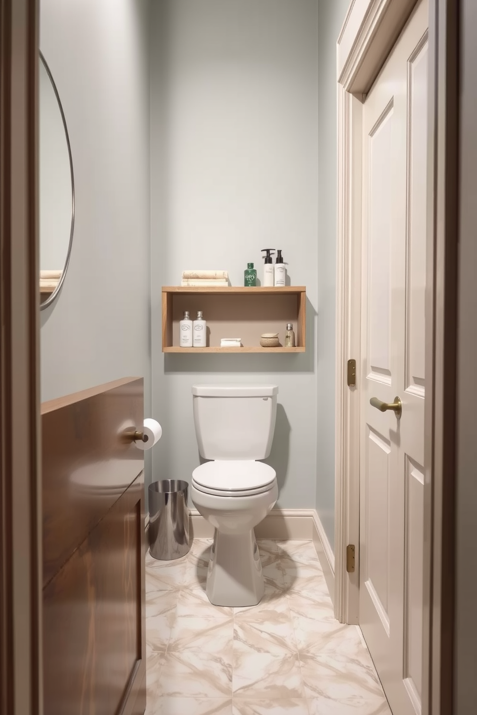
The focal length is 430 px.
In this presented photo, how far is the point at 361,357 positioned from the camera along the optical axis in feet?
5.05

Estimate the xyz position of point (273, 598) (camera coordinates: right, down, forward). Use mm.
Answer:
(140, 968, 1741)

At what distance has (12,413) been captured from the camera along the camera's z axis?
1.27 feet

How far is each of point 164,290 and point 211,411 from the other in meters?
0.63

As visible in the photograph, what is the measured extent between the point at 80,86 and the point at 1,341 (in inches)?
47.1

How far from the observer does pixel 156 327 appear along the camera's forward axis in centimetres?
229

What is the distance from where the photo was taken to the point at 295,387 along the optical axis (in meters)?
2.27

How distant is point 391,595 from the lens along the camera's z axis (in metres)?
1.21

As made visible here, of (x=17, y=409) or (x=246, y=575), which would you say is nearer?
(x=17, y=409)

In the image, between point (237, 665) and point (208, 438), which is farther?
point (208, 438)

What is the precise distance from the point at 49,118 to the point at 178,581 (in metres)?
1.75

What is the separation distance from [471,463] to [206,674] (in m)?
1.23

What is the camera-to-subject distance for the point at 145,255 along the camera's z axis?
7.04 ft

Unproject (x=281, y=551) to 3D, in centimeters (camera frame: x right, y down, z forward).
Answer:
(21, 95, 213)

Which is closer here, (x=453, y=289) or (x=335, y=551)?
(x=453, y=289)

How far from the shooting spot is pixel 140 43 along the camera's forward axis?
6.56 feet

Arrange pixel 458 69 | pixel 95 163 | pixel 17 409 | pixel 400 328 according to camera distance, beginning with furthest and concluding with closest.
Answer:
1. pixel 95 163
2. pixel 400 328
3. pixel 458 69
4. pixel 17 409

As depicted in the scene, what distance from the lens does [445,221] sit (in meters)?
0.56

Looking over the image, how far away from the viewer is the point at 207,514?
1646 mm

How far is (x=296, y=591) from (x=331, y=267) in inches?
53.2

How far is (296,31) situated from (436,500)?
2453 mm

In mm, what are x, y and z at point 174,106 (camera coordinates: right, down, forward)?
(-329, -1285, 2223)

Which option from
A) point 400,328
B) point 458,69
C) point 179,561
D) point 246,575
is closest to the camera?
point 458,69
